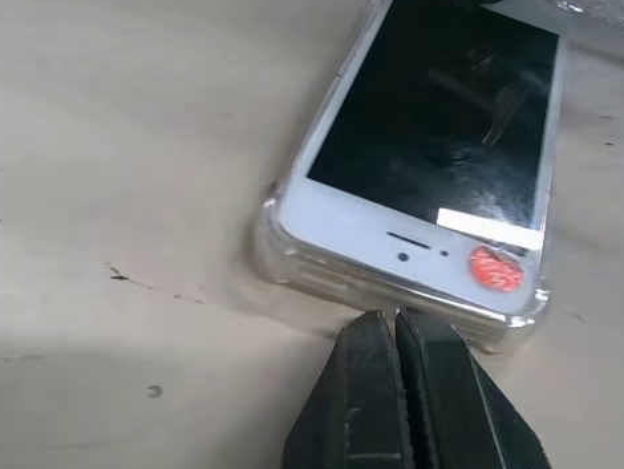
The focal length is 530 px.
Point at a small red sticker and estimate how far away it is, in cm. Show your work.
Pixel: (498, 271)
Edge pixels: (472, 260), (520, 282)
Size in pixels = √((520 - 472)² + (282 - 260)²) = 53 px
True size ≈ 1.1 cm
Depth = focal length × true size / size in pixels = 530 × 1.1 / 53 = 11.0 cm
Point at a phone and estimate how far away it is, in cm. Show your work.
Pixel: (416, 185)
Edge pixels: (328, 95), (548, 196)
Size in pixels = √((548 - 328)² + (196 - 95)²) = 242 px
True size ≈ 6.0 cm
Depth = focal length × true size / size in pixels = 530 × 6.0 / 242 = 13.1 cm
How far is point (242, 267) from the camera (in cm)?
10.7
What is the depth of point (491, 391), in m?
0.072
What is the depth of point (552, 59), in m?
0.163
